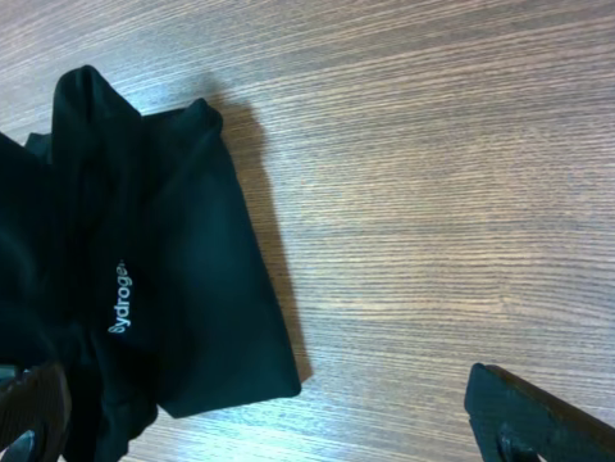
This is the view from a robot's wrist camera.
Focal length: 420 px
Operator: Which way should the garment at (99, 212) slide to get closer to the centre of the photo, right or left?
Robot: Right.
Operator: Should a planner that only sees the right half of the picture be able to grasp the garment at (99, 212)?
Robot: No.
